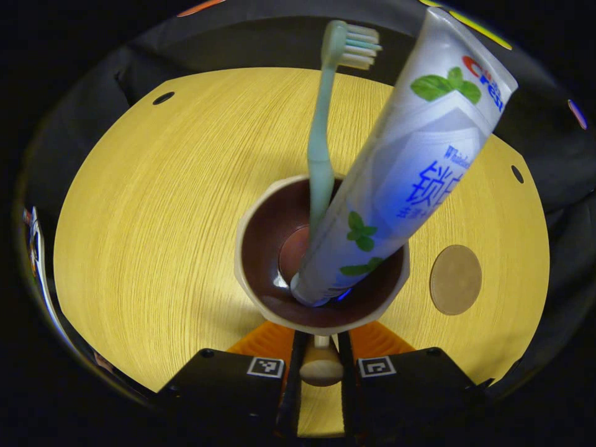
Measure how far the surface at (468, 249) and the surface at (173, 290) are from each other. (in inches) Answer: 18.1 in.
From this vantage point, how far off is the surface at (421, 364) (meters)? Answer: 0.050 m.
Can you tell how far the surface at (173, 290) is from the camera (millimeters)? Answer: 226 mm.
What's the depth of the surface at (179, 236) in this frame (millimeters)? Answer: 246 mm.
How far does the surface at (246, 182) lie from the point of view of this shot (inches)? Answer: 10.5 in.
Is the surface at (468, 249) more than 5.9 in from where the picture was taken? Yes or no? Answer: Yes.
